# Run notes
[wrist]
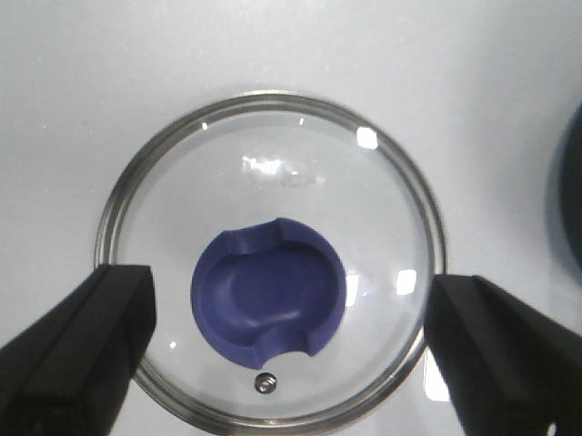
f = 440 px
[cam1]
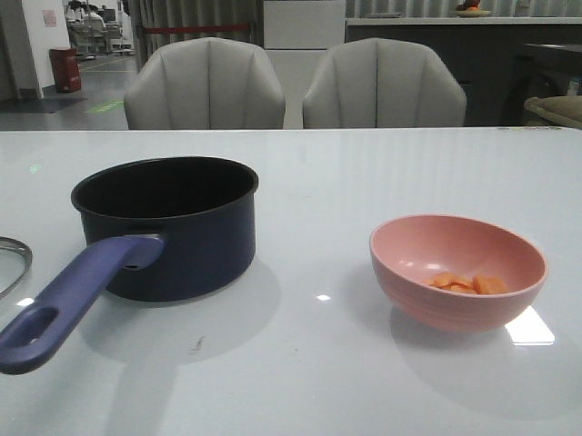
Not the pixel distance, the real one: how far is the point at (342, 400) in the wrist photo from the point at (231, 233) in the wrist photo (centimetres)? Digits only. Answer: 11.8
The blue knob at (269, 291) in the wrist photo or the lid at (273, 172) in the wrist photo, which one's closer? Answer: blue knob
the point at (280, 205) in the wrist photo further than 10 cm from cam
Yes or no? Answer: yes
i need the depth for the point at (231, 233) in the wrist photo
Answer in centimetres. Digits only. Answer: 16.9
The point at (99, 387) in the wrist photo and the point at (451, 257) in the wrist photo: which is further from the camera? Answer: point at (451, 257) in the wrist photo
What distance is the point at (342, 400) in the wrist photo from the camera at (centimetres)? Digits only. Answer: 22.9
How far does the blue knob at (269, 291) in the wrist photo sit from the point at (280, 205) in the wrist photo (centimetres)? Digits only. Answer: 5.9
